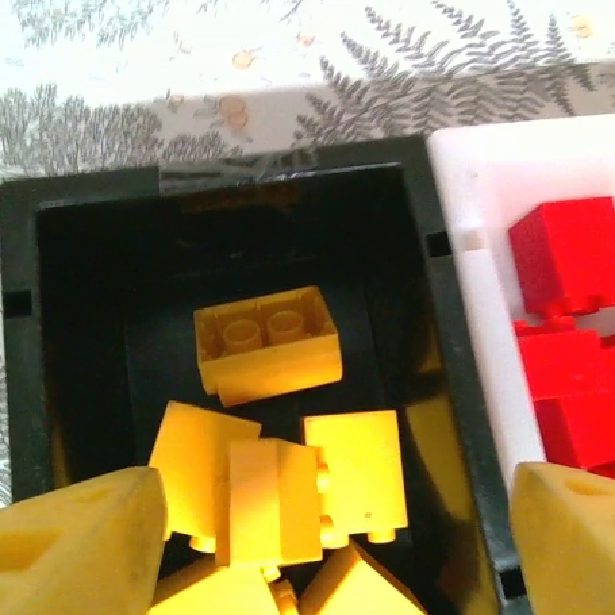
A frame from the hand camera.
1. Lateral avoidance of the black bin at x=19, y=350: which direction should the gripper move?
right
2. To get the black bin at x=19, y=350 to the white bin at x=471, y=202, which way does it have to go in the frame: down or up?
up
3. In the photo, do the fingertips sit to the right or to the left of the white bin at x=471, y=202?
left
